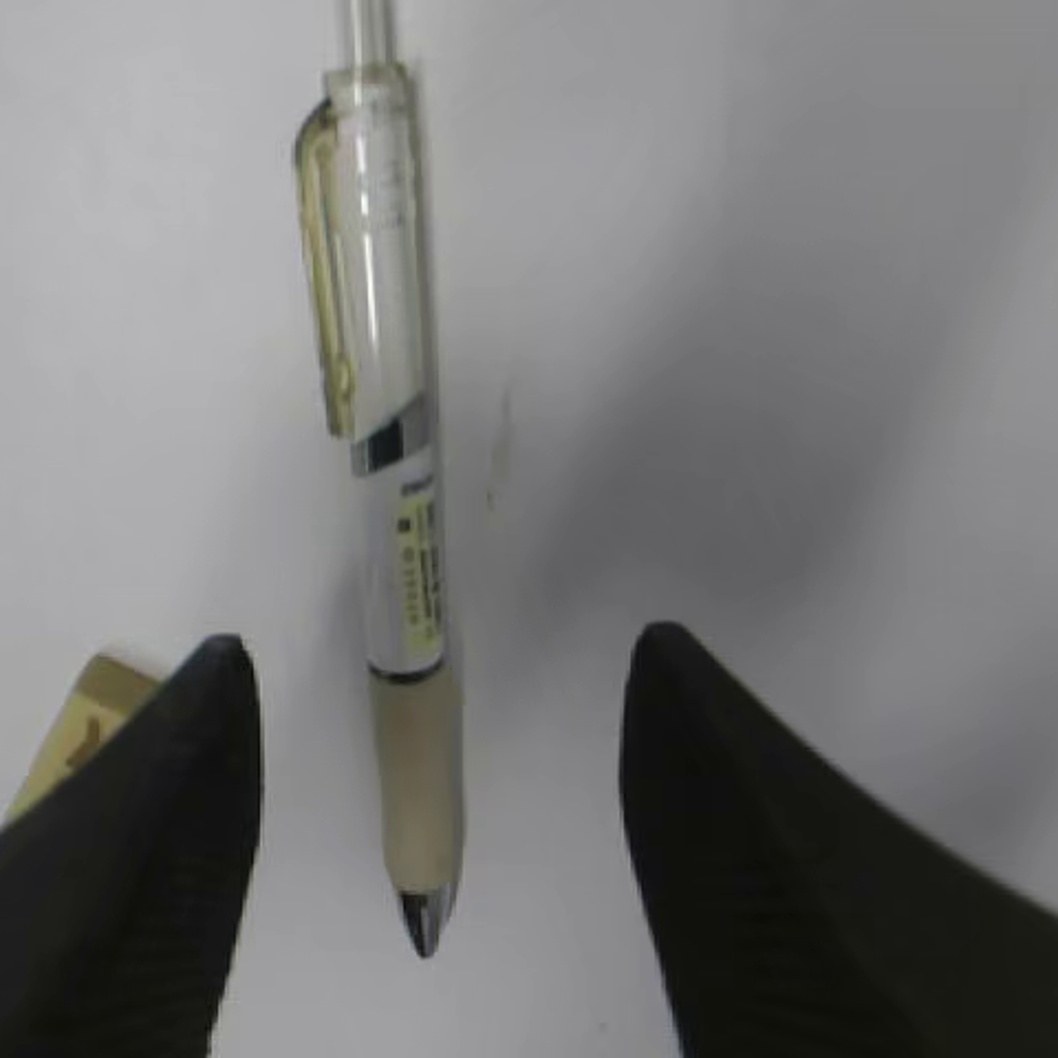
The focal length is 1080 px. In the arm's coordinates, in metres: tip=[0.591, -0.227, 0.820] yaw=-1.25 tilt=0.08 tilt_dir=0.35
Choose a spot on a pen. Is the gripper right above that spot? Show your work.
Pen: pixel (355, 159)
Where the gripper would land: (440, 582)
Gap right in the image ≈ -0.010 m
Gap up in the image ≈ 0.057 m
Image right, in the arm's axes = (cos(yaw), sin(yaw)) = (cos(-1.25), sin(-1.25)) = (0.315, -0.949)
Image up, in the arm's axes = (-sin(yaw), cos(yaw)) = (0.949, 0.315)
Move = gap right × image right + gap up × image up = -0.010 × (0.315, -0.949) + 0.057 × (0.949, 0.315) = (0.051, 0.027) m
Target = tip + move = (0.591, -0.227) + (0.051, 0.027) = (0.642, -0.200) m
Length of the move = √(0.051² + 0.027²) = 0.058 m
Lined up (within 0.02 m)? 0.058 ≥ 0.02, so no
